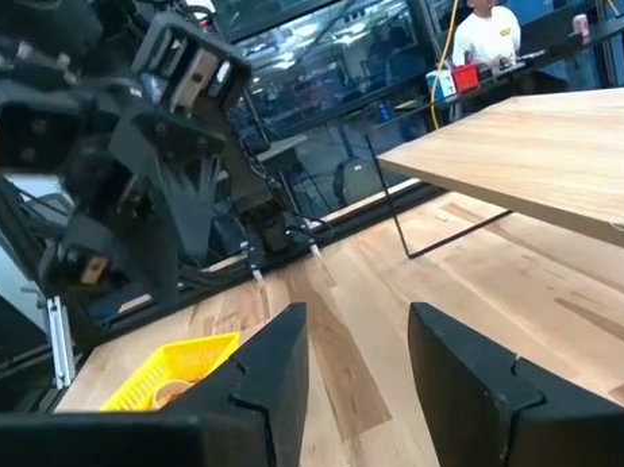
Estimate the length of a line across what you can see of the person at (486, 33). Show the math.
Actual size ≈ 34.9 cm
Opposite edges: (456, 31), (521, 36)
Size in the image = √((521 - 456)² + (36 - 31)²) = 65 px
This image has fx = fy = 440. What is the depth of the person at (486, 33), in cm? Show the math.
Distance from the camera = focal length × actual size / size in the image = 440 × 34.9 / 65 = 236.2 cm
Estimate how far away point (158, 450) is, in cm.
3.6
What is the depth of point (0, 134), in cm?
20.8
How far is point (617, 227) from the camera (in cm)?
18.9
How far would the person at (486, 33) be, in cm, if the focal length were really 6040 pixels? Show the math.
Distance from the camera = focal length × actual size / size in the image = 6040 × 34.9 / 65 = 3243.0 cm
